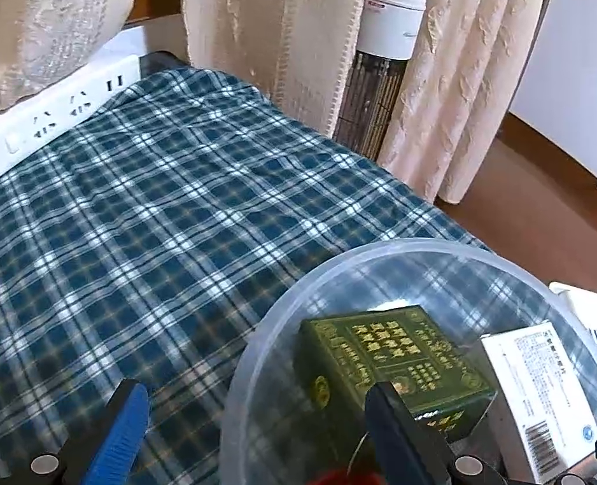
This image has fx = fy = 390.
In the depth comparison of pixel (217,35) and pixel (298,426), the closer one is pixel (298,426).
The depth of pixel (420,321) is 0.176m.
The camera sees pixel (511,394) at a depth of 0.160m.
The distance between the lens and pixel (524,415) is 0.153m.
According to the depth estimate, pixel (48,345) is 0.168m from the camera.
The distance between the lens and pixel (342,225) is 0.258m.
